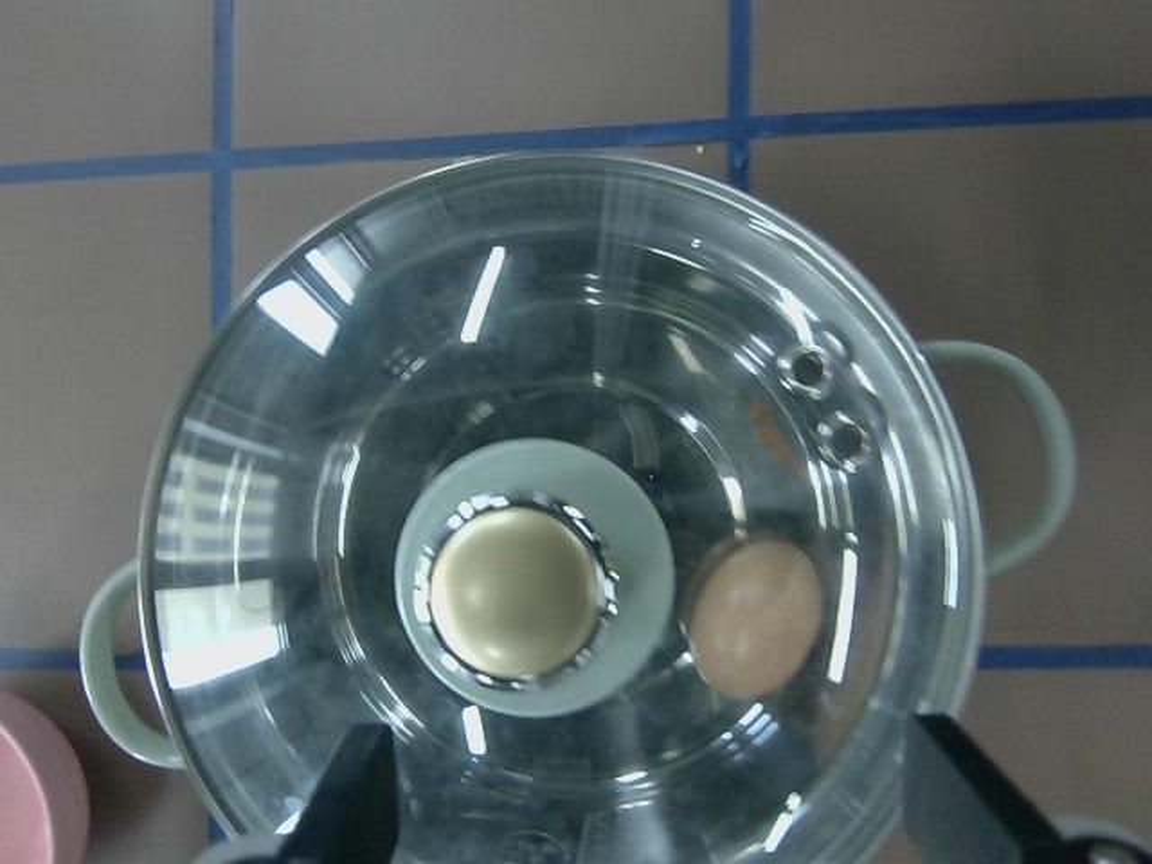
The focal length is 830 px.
Relative to the camera, what is the 3D location of the egg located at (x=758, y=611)? Give three values in centimeters along the axes x right, y down, z forward. -> [6.0, 6.5, 29.2]
